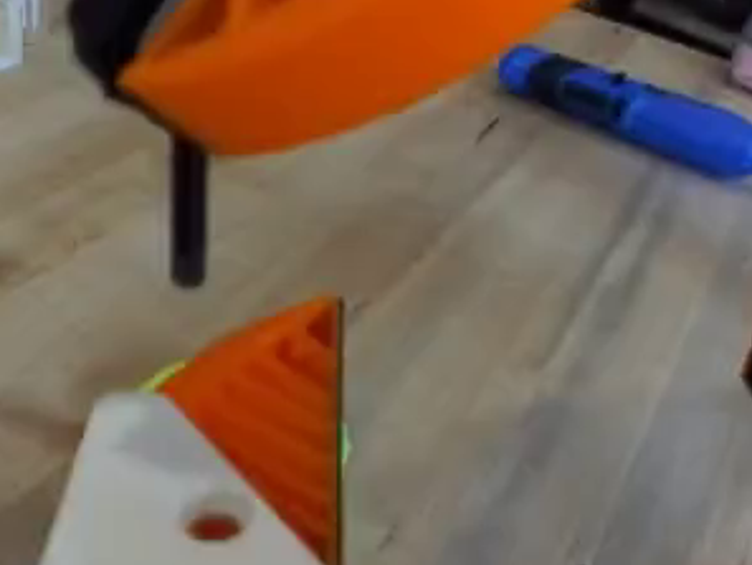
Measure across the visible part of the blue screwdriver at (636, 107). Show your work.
Real span ≈ 4.8 cm
Edges: (624, 143), (646, 81)
Apparent span = √((646 - 624)² + (143 - 81)²) = 66 px
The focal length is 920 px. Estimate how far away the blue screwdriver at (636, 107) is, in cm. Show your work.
Depth = focal length × real span / apparent span = 920 × 4.8 / 66 = 66.9 cm
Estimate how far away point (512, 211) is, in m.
0.588
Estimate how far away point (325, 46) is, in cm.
10.0
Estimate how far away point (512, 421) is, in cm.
42.9
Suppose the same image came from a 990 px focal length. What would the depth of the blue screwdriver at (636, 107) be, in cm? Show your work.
Depth = focal length × real span / apparent span = 990 × 4.8 / 66 = 72.0 cm
